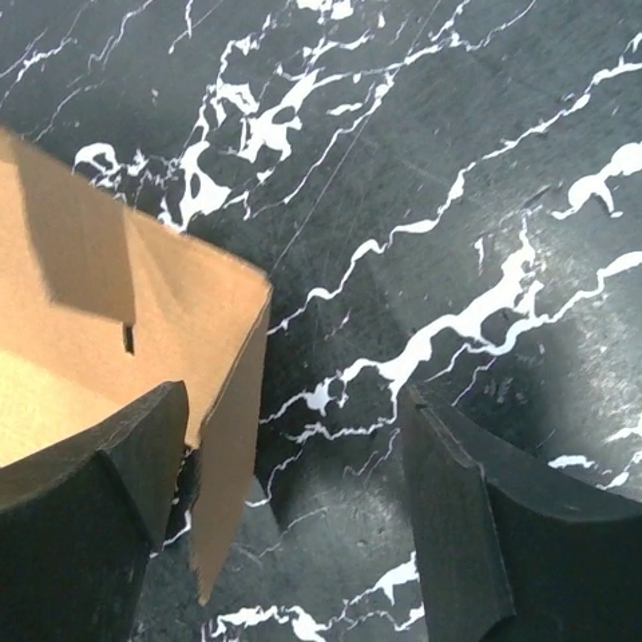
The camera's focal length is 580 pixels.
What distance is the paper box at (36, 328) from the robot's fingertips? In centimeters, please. 13.5
